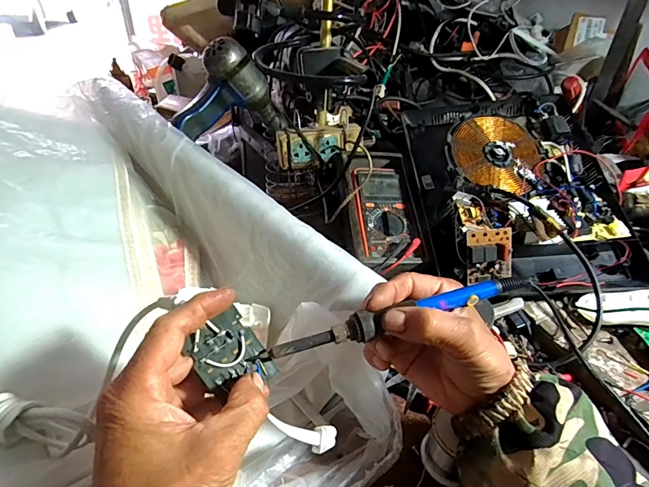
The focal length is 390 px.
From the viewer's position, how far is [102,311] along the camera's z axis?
1.145 ft

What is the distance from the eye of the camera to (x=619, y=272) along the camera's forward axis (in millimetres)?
503

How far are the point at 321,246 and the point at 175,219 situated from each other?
0.709 feet

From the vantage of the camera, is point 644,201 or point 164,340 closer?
point 164,340

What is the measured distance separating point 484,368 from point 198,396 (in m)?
0.193

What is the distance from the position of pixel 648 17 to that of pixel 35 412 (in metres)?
1.434

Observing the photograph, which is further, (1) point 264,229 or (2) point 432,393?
(1) point 264,229

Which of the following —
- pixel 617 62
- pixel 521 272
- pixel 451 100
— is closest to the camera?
pixel 521 272

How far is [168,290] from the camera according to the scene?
425mm

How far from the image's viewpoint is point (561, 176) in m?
0.564

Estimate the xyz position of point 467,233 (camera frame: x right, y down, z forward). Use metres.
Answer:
(0.181, -0.012, 0.480)

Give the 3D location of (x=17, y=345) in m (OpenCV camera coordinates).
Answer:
(-0.213, 0.071, 0.295)

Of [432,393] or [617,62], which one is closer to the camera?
[432,393]

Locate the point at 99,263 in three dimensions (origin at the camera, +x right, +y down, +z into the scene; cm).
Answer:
(-21.0, 1.9, 38.9)

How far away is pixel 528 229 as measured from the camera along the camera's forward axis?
1.568ft

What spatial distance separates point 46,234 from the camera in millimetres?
383

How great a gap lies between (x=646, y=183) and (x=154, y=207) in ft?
2.425

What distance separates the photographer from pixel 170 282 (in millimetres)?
433

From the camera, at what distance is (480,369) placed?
0.262m

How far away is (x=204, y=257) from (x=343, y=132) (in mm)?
284

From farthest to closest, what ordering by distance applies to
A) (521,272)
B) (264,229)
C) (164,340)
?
(521,272) > (264,229) > (164,340)

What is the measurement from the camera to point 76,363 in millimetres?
302

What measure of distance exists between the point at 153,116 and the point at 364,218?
0.304m
